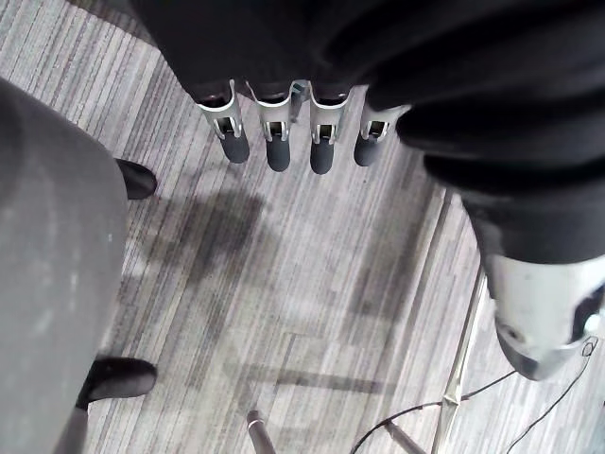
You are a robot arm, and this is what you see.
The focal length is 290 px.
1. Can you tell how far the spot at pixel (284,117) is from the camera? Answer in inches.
The depth is 5.7 in.
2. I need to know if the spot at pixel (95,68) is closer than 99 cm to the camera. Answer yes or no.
yes
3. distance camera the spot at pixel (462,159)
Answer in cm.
About 7.3 cm from the camera.
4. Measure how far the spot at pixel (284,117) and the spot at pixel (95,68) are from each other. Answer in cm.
About 52.2 cm apart.
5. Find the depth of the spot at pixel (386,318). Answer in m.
That's 0.737 m.
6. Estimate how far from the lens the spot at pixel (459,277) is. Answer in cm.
82.5 cm.
